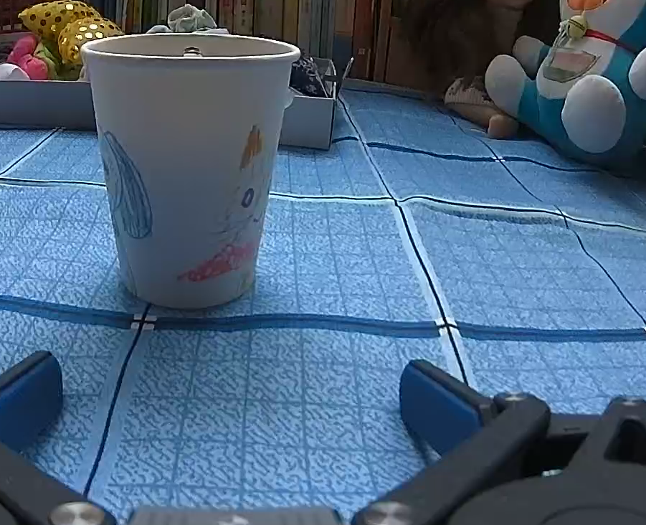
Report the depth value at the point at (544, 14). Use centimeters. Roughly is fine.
50 cm
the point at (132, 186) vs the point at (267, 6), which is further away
The point at (267, 6)
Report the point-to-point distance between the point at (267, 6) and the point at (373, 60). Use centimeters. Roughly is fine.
15 cm
